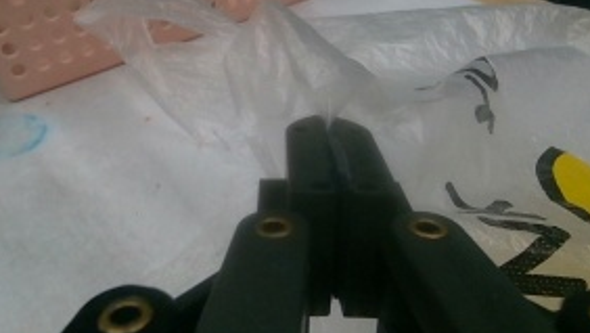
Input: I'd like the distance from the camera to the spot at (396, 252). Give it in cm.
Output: 6.9 cm.
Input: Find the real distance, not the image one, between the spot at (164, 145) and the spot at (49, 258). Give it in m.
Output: 0.085 m.
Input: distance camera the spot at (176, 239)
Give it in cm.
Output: 21.7 cm.
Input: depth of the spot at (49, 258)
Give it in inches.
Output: 8.2 in.
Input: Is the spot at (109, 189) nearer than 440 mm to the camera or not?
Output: Yes.
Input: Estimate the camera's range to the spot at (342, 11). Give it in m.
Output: 0.386 m.
